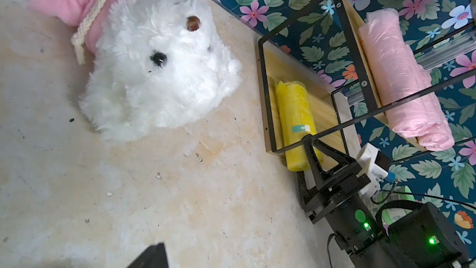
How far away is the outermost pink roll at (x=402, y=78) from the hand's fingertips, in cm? I estimate 29.2 cm.
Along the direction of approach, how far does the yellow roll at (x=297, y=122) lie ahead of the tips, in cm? Approximately 30.4 cm.
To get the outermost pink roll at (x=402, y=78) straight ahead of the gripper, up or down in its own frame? The gripper should go down.
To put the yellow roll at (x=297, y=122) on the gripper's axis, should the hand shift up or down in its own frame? Shift down.
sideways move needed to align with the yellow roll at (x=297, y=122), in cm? Something like 3.5 cm to the right.
